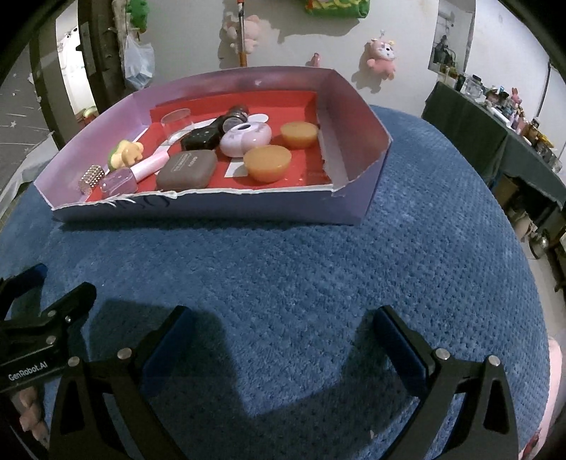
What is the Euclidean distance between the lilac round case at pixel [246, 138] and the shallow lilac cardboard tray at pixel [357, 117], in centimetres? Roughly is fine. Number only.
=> 10
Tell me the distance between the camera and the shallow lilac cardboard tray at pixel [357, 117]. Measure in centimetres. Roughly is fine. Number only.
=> 14
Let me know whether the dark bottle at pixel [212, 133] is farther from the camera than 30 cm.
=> No
